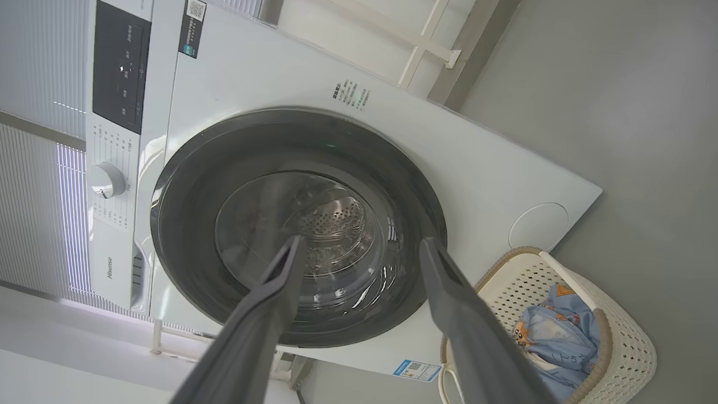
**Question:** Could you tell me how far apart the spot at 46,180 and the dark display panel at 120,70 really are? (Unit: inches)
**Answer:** approximately 57.0 inches

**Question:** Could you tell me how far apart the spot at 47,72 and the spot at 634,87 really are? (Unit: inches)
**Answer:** approximately 73.6 inches

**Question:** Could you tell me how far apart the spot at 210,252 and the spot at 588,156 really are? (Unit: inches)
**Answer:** approximately 28.4 inches

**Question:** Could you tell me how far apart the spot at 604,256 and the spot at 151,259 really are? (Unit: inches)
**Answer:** approximately 30.1 inches

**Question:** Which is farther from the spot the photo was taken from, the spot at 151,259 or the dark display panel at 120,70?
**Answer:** the spot at 151,259

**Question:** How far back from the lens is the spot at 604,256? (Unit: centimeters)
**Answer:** approximately 46.5 centimeters

